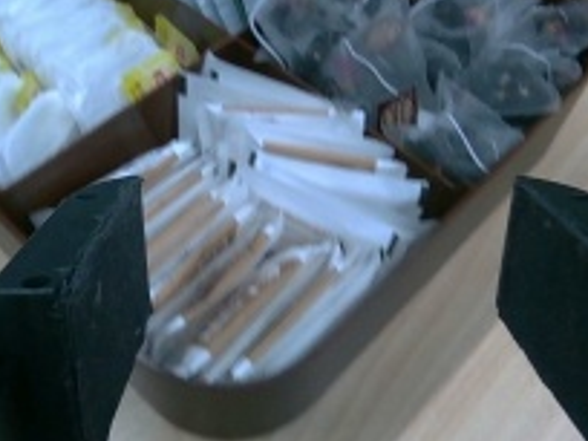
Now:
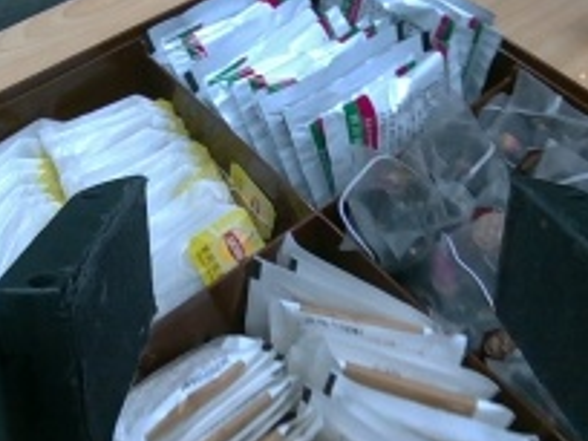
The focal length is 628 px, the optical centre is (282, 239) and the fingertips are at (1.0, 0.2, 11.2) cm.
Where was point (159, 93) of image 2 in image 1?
out of view
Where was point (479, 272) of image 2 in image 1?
[376, 65]
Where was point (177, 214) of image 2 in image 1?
[110, 57]
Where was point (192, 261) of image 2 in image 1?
[125, 94]
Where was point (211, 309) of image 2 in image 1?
[147, 132]
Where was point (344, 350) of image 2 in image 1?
[262, 133]
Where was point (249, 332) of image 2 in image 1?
[181, 137]
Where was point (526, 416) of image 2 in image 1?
[417, 168]
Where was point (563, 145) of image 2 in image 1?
out of view
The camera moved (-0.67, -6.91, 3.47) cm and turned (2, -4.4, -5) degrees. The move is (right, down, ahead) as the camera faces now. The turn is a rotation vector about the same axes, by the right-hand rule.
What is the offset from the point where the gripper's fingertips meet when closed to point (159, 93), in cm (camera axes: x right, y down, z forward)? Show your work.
Match in image 1: out of view, so can't triangulate
Depth ≈ 30.3 cm
Right of the camera = (x - centre x) · depth / focal length = (159 - 282) · 30.3 / 628 = -5.9 cm
Down from the camera = (y - centre y) · depth / focal length = (93 - 239) · 30.3 / 628 = -7.0 cm
Offset = (right, down, depth) - fingertips = (-5.9, -7.0, 30.3) - (1.0, 0.2, 11.2) = (-6.9, -7.2, 19.1) cm
Would closing now pinch that exact spot? no
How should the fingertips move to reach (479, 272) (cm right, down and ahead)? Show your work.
Match in image 1: (376, 65)
Lens distortion: small
Without the rotation = (376, 65) rotated by (-2, 4.4, 5) degrees = (439, 97)
Parallax in y = 97 - 272 = -175 px
Pixels from centre = 97 - 239 = -142 px
Depth = (focal length · move down - pixels from centre · move ahead) / parallax = (628 · (-6.91) - (-142) · 3.47) / (-175) = (-4339.48 - (-492.74)) / (-175) = -3846.74 / (-175) = 22.0 cm
Right of the camera = (x - centre x) · depth / focal length = (479 - 282) · 22.0 / 628 = 6.9 cm
Down from the camera = (y - centre y) · depth / focal length = (272 - 239) · 22.0 / 628 = 1.2 cm
Offset = (right, down, depth) - fingertips = (6.9, 1.2, 22.0) - (1.0, 0.2, 11.2) = (5.9, 1.0, 10.8) cm
Would closing now pinch that exact spot? no
